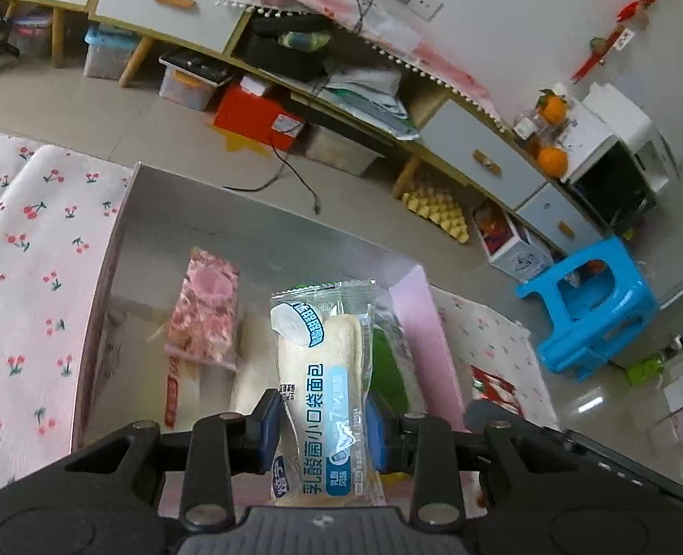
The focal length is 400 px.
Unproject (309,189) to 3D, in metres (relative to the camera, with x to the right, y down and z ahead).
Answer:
(-0.081, -0.226, 0.988)

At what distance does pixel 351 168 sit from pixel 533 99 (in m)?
0.709

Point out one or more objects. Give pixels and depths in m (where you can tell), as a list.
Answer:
- pink box (105, 287)
- pink packet (208, 312): 0.203 m
- green packet (390, 371): 0.216 m
- blue stool (589, 312)

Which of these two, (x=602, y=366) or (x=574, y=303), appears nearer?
(x=574, y=303)

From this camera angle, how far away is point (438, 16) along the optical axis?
983mm

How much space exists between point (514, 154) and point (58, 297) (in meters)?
1.168

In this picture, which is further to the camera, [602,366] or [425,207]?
[602,366]

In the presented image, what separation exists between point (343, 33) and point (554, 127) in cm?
73.6

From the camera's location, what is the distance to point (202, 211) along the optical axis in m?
0.260

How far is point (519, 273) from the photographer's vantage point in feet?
4.598

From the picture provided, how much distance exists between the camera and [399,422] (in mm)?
105

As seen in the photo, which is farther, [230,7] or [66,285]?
[230,7]

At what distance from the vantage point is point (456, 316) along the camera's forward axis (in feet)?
1.364

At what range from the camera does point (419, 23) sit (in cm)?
100.4

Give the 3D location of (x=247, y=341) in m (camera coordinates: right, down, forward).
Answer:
(-0.055, 0.037, 0.225)

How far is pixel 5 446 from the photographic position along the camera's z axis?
4.89 inches

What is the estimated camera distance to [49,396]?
6.05 inches
